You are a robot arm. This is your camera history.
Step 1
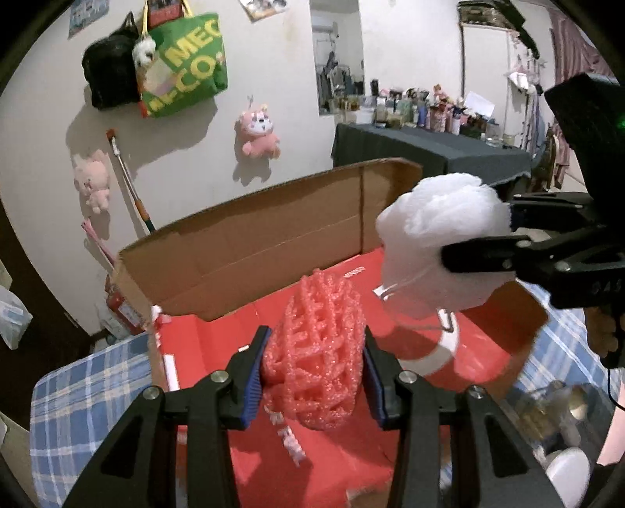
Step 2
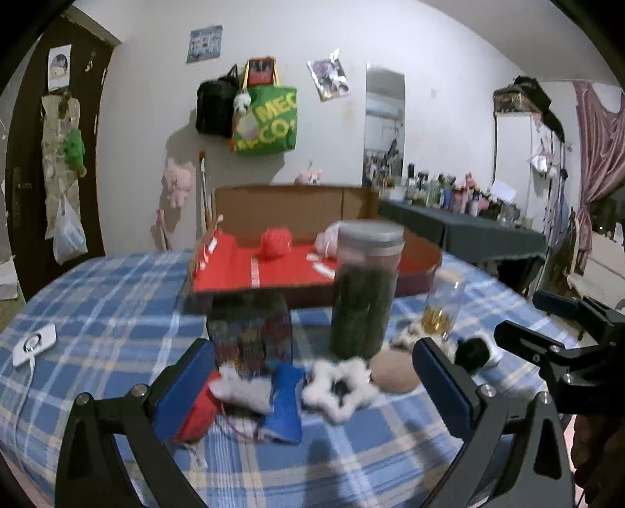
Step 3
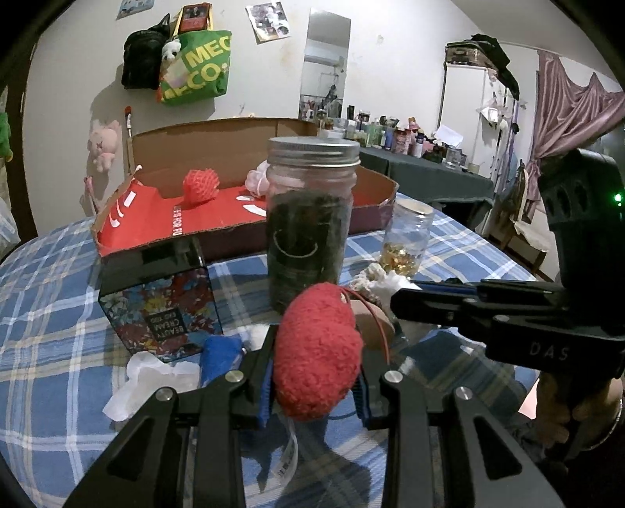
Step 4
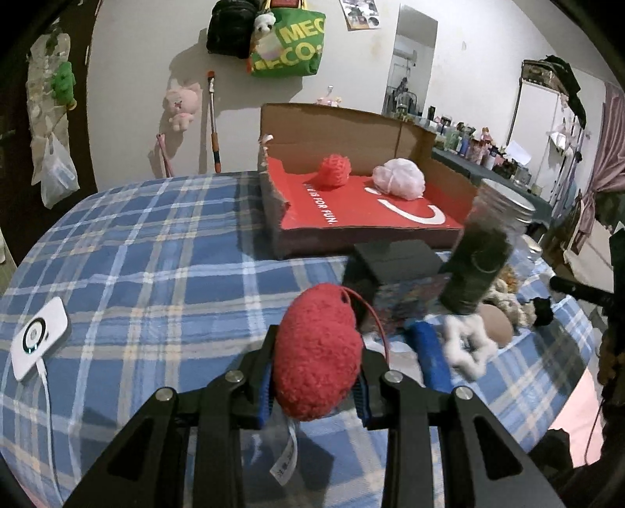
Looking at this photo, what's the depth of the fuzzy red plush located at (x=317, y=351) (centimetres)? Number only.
8
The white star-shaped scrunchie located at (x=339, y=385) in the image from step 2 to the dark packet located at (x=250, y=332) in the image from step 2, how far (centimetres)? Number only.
9
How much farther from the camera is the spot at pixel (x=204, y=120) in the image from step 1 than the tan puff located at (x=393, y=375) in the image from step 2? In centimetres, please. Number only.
60
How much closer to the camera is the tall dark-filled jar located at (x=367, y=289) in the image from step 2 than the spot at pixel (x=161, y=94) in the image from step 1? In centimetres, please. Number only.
33
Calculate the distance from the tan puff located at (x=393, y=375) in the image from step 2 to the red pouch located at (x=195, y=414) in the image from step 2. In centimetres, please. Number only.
17
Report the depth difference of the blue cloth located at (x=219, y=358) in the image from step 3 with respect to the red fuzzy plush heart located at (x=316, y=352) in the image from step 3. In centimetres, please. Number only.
5
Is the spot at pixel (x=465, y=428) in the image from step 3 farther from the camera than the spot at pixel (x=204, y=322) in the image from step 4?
No
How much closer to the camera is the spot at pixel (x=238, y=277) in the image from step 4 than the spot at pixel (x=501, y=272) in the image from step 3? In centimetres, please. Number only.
5
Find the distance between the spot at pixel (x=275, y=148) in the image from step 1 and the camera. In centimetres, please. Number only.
96
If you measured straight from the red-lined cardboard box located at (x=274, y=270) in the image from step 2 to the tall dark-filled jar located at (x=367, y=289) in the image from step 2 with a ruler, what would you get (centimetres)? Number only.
25
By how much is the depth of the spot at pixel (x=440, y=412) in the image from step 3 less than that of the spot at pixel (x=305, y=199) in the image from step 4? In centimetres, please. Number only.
28
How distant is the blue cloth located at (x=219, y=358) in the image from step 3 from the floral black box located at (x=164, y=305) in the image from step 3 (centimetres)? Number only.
4
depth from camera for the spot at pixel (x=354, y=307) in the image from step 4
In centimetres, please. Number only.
15
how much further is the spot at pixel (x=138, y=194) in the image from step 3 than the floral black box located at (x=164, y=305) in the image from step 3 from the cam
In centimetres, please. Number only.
19
